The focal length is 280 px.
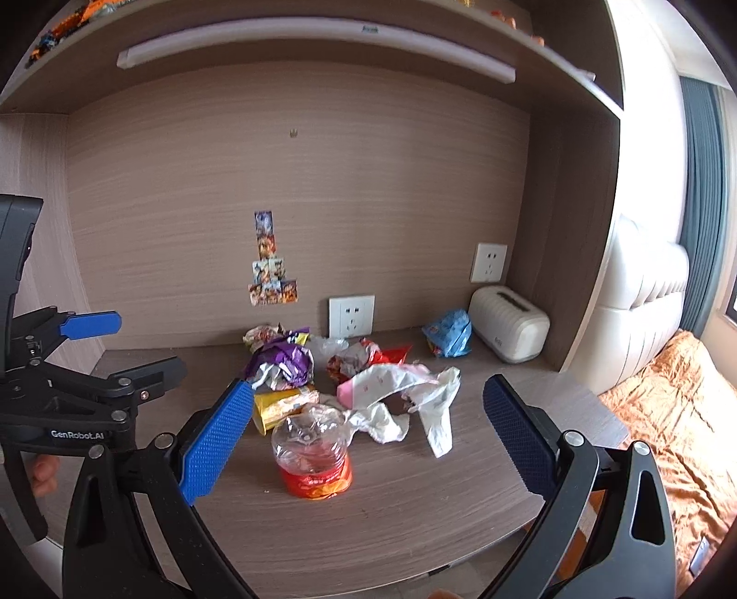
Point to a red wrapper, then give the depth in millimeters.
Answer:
(364, 357), 394 millimeters

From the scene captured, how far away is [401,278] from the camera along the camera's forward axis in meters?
0.536

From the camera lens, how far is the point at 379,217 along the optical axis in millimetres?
470

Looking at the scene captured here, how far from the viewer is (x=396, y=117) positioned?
39.5 centimetres

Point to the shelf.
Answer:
[323, 51]

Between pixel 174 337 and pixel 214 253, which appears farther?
pixel 174 337

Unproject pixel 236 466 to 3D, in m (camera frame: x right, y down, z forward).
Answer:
(-0.160, 0.199, 0.279)

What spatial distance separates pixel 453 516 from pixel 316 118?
564 mm

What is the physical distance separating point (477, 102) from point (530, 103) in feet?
0.356

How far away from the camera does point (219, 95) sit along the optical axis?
0.302 meters

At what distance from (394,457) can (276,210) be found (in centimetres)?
39.7

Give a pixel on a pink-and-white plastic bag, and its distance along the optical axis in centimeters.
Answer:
(392, 383), 35.0 centimeters

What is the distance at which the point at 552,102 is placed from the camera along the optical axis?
0.318m

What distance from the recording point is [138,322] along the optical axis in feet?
1.378

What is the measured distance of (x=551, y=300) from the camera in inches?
19.05

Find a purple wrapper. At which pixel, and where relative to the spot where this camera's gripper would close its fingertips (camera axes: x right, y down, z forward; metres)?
(281, 362), offset (-0.110, 0.038, 0.215)

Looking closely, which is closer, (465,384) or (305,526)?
(305,526)

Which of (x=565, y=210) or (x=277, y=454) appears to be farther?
(x=565, y=210)

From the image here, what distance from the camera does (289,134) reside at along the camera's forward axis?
36.7cm

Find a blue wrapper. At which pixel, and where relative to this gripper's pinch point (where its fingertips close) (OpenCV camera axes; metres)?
[449,334], offset (0.143, 0.018, 0.351)

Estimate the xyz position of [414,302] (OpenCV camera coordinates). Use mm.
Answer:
(95, -2, 570)

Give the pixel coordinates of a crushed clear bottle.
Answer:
(313, 456)

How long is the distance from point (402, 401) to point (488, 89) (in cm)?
55.2
